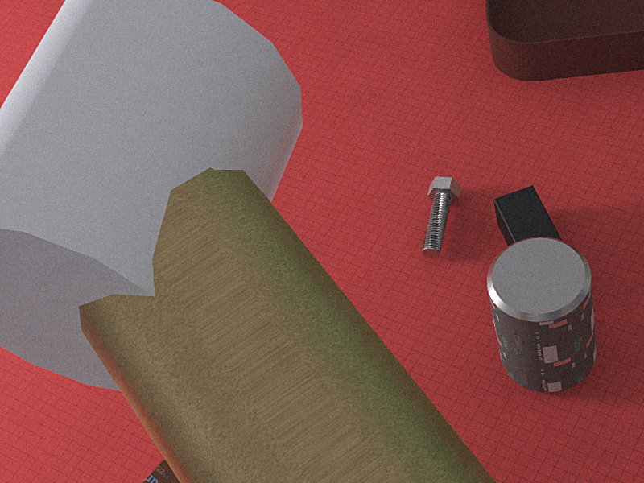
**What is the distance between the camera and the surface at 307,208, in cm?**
104.8

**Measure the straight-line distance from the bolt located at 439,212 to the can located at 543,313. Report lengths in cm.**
21.1

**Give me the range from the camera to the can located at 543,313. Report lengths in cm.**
79.7

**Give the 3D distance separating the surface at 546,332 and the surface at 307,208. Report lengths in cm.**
30.9

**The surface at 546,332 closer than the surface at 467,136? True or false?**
True

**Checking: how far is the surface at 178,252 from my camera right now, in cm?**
37.8

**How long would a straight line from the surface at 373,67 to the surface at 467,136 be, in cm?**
14.0

